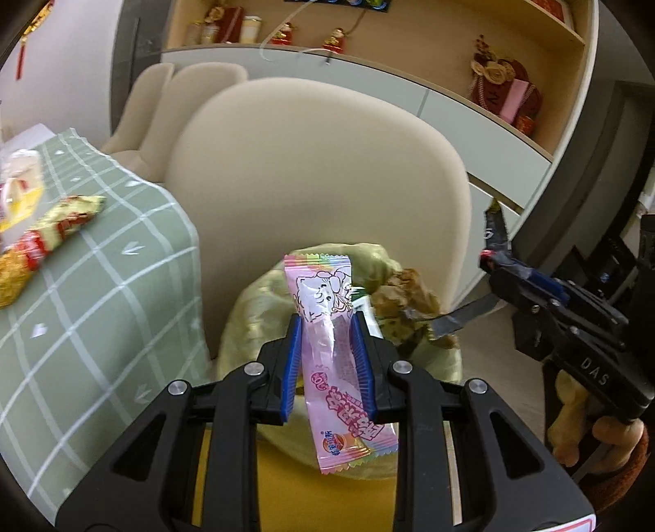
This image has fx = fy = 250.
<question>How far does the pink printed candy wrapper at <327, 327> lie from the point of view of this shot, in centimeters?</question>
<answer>11.6 centimeters.</answer>
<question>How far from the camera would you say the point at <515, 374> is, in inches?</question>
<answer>40.7 inches.</answer>
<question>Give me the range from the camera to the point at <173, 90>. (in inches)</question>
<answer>23.1 inches.</answer>
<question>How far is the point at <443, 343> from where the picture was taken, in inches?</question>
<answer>9.6 inches.</answer>
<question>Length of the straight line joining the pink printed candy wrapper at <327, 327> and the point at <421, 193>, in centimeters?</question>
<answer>22.2 centimeters.</answer>
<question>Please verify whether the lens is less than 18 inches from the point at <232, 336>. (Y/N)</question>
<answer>Y.</answer>
